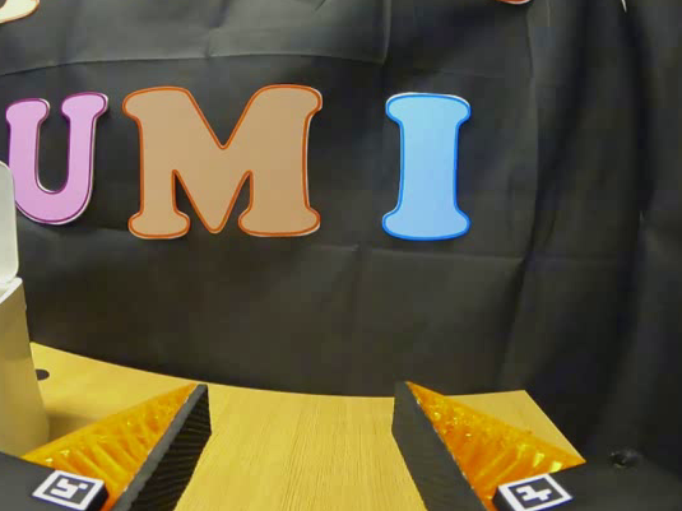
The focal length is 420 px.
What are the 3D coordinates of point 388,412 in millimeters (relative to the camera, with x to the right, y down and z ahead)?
(94, 330, 731)

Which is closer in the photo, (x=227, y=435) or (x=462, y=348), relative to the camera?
(x=227, y=435)

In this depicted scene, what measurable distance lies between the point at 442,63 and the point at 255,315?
0.627 metres

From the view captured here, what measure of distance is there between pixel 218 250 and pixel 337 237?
211mm

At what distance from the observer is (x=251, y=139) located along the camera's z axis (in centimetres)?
68.2

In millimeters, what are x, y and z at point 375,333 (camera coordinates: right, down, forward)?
(65, 160, 755)

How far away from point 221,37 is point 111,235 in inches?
18.66

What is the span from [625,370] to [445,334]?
466 millimetres

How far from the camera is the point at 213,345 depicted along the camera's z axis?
0.757 m

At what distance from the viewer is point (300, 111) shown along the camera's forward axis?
0.679 metres

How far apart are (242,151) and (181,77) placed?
0.205m

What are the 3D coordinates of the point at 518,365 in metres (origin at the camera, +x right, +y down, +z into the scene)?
(0.365, 0.253, 0.779)

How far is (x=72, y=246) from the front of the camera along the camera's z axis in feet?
2.344

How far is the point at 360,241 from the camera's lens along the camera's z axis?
723mm

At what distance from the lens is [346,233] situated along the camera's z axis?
720 millimetres

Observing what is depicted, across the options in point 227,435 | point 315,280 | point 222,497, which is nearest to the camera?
point 222,497

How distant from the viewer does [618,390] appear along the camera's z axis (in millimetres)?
757

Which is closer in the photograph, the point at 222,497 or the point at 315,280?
the point at 222,497

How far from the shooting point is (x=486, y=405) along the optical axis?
29.63 inches

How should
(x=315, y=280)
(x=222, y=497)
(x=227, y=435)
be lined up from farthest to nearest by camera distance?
(x=315, y=280), (x=227, y=435), (x=222, y=497)

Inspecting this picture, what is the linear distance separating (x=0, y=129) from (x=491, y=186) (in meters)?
1.019

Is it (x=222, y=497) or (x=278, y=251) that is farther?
(x=278, y=251)

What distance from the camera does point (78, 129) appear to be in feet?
2.199
